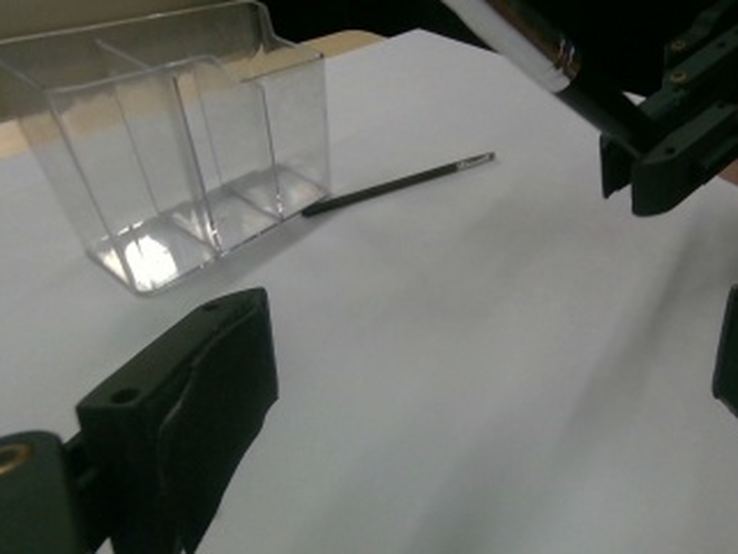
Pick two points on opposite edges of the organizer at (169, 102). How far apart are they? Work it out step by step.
Physical size: about 13.7 cm
Edge pixels: (48, 180), (301, 46)
Apparent size = sqrt((301 - 48)^2 + (180 - 46)^2) = 286 px
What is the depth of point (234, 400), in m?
0.077
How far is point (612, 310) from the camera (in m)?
0.259
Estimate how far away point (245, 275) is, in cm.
25.3
